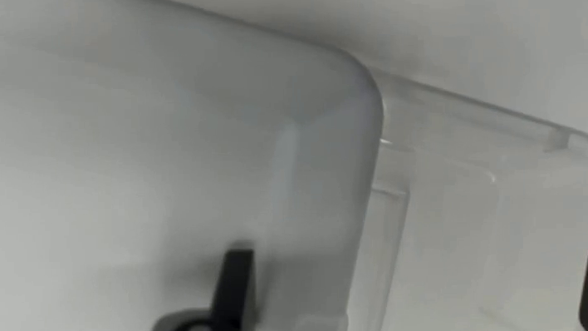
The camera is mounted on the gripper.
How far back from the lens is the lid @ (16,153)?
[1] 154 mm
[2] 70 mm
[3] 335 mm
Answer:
1
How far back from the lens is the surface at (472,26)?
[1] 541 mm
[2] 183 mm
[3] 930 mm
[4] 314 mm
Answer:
4
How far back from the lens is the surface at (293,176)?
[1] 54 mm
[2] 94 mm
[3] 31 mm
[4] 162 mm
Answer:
4
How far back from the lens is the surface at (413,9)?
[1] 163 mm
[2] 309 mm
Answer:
2
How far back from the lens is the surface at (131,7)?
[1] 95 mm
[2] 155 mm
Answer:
2
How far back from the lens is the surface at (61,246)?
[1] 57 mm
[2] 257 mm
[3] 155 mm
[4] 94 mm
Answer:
3
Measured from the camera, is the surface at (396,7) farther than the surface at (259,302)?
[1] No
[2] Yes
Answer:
2
